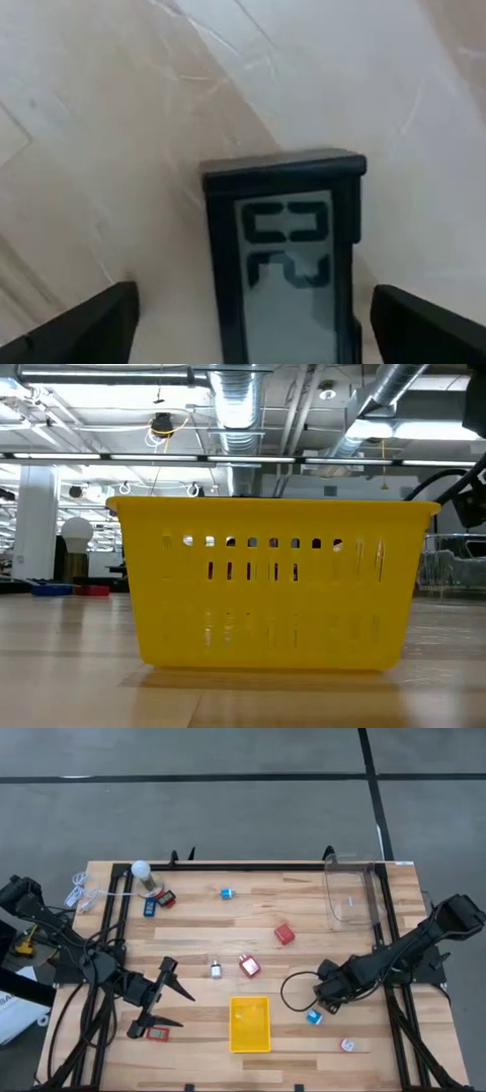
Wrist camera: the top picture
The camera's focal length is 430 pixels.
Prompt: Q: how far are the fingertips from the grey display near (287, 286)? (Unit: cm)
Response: That's about 1.4 centimetres.

